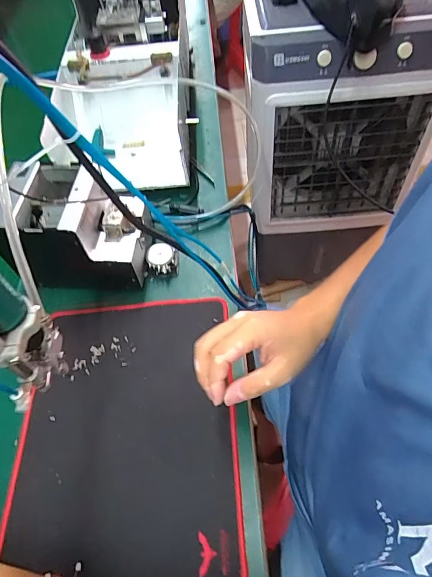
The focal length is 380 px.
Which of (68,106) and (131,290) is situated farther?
(68,106)

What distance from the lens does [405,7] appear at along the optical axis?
2.242 feet

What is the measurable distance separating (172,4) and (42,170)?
507 millimetres

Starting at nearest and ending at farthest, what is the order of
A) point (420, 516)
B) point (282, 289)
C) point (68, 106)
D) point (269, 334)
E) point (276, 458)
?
1. point (420, 516)
2. point (269, 334)
3. point (68, 106)
4. point (276, 458)
5. point (282, 289)

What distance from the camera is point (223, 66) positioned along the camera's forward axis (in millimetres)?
2009

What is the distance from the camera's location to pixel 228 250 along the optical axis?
62.8 centimetres

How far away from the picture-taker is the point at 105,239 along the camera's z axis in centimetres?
54.5

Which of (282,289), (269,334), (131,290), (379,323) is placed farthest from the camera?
(282,289)

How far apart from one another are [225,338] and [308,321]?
0.325 feet

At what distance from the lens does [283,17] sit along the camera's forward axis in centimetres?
72.1

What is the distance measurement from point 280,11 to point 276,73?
0.136 m

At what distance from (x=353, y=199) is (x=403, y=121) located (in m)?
0.235

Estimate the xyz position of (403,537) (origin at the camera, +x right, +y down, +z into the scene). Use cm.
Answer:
(11.4, 15.1, 23.7)

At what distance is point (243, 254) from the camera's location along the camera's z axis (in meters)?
1.467

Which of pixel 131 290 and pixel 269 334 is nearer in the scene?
pixel 269 334

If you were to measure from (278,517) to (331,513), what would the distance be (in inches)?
25.55

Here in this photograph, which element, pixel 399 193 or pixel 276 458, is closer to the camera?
pixel 399 193

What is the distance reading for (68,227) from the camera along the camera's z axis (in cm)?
48.0

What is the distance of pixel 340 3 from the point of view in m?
0.627

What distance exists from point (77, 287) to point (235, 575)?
0.423 m

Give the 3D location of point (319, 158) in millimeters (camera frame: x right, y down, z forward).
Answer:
(238, -299, 869)

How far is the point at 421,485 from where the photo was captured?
0.228 meters

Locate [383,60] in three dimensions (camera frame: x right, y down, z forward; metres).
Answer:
(0.305, -0.414, 0.679)
